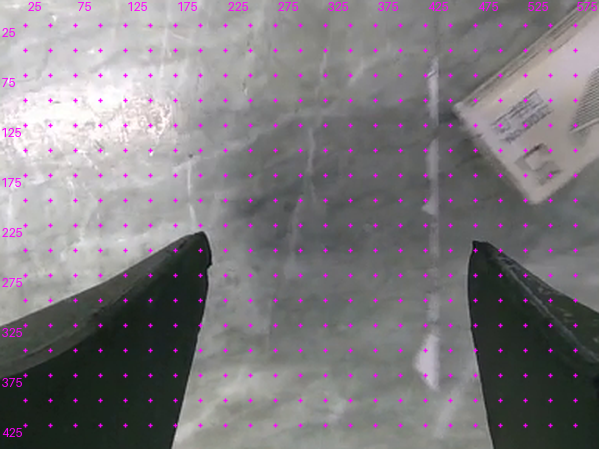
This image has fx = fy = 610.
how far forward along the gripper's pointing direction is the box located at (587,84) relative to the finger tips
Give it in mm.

Around 29 mm to go.

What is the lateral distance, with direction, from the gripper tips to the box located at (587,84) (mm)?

About 60 mm to the right.

